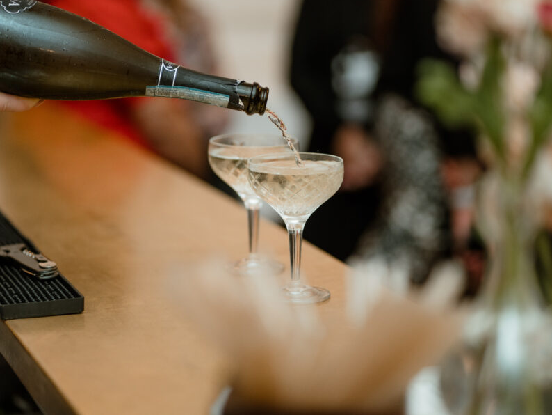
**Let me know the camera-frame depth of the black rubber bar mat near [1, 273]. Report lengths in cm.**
Approx. 133.3 centimetres.

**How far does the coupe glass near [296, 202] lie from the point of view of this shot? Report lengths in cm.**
Approx. 125.2 centimetres.

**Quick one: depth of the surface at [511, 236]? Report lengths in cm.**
Approx. 128.5 centimetres.

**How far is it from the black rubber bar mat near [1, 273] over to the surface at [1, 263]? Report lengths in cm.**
Approx. 3.6 centimetres.

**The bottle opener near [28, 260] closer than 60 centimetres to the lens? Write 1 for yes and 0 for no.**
0

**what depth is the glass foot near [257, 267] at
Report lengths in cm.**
Approx. 135.1 centimetres.

